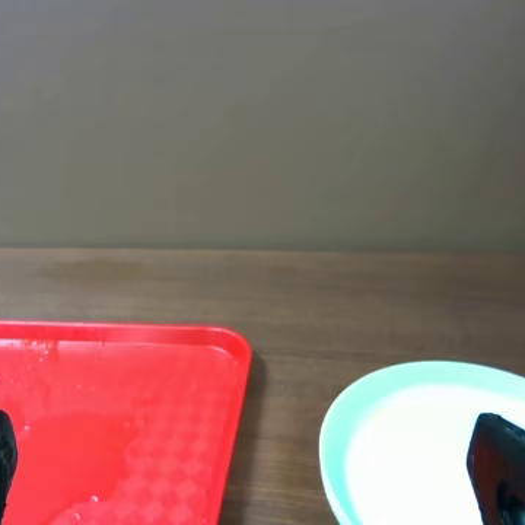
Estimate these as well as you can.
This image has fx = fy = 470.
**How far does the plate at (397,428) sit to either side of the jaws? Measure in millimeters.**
107 mm to the right

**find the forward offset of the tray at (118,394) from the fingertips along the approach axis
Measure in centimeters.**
23.6 cm

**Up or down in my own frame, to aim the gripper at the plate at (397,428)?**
Down

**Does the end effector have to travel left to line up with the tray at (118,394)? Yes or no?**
Yes

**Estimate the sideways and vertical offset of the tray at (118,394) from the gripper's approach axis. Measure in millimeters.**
103 mm to the left and 191 mm down

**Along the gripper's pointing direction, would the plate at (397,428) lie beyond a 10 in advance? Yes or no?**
No

